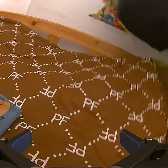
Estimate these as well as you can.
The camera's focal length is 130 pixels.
Prompt: How far into the scene is the black rounded bulk located at column 156, row 14, counting from the camera? Measure in cm. Digits only.
Response: 29.2

Prompt: If I'm looking through this camera, how far away is the pale pine bed rail located at column 67, row 30? Measure in cm. Digits only.
Response: 52.3

Prompt: Order pixel column 106, row 84 and pixel column 123, row 67 by distance to the camera: which is closest?
Response: pixel column 106, row 84

Prompt: what depth is pixel column 111, row 79 at
Measure in cm. Digits only.
Response: 35.4

